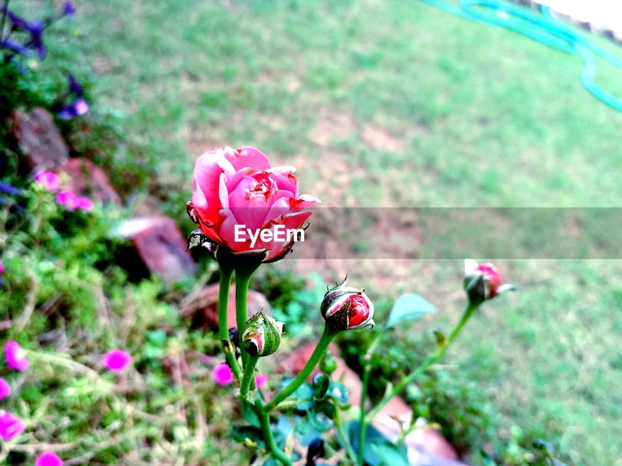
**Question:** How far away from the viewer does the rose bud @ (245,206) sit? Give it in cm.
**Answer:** approximately 24.6 cm

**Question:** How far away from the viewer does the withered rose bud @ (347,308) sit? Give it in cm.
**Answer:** approximately 26.5 cm

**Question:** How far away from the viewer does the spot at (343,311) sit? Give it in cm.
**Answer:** approximately 26.5 cm

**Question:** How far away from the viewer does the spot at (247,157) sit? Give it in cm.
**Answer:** approximately 26.4 cm

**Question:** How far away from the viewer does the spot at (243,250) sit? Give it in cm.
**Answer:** approximately 25.7 cm

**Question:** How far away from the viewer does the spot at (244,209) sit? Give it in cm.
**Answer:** approximately 24.7 cm

